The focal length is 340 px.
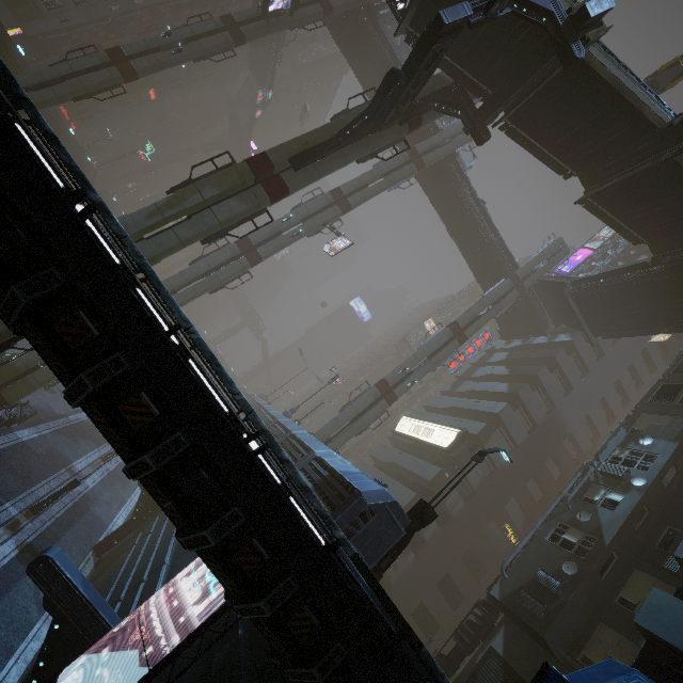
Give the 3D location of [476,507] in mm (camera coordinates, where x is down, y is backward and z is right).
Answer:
(14328, -29484, 11656)

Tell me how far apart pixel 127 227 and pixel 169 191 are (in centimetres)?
239

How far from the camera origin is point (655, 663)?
10820 millimetres

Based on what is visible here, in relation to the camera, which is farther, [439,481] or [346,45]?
[346,45]

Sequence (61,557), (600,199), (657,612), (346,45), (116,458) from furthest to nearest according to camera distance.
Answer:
(346,45), (116,458), (600,199), (657,612), (61,557)

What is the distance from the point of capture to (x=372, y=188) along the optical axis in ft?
97.7

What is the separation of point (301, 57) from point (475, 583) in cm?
9538

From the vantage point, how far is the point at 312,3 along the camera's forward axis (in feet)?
96.1

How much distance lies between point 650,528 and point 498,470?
1409 centimetres

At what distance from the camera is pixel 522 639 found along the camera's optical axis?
51.7 feet

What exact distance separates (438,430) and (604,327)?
54.0ft

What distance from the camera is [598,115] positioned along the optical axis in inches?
688

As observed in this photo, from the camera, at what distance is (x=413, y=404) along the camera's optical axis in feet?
200

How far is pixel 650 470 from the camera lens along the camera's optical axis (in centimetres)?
1762

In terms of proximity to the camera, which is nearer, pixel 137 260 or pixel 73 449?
pixel 137 260

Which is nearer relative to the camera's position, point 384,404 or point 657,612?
point 657,612

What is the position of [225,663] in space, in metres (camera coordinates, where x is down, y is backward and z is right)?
(6.87, -7.29, -2.47)

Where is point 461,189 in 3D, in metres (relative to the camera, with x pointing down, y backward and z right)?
(-15.70, -35.25, 12.39)

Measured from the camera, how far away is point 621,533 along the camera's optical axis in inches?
632

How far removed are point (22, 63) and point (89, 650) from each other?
157ft

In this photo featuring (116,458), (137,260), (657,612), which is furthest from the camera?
(116,458)

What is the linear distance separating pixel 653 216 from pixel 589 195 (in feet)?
13.7

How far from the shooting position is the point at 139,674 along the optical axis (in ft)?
29.6
